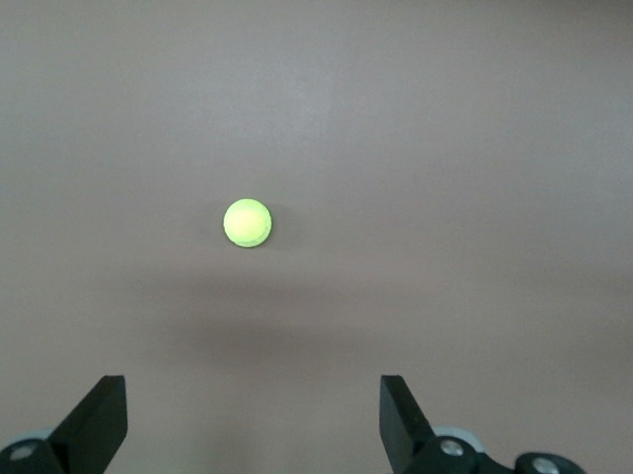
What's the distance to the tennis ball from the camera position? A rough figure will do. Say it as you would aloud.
Fifty-eight centimetres

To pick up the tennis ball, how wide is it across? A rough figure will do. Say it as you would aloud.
Six centimetres

